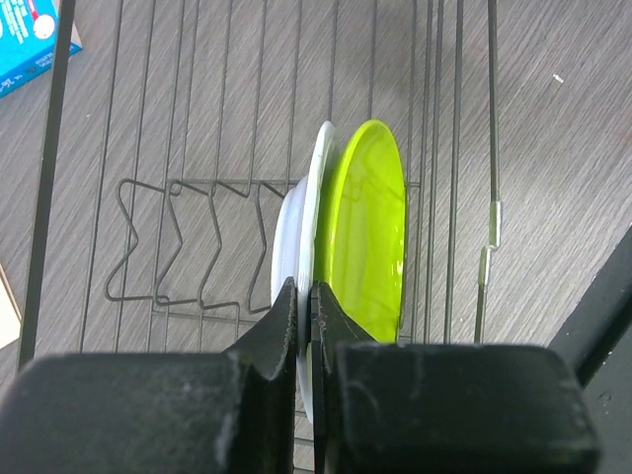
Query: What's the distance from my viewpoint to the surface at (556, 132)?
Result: 283 millimetres
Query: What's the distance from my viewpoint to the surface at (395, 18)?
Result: 315 millimetres
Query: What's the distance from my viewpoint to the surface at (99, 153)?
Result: 360 millimetres
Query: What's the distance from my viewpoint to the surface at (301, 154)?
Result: 320 millimetres
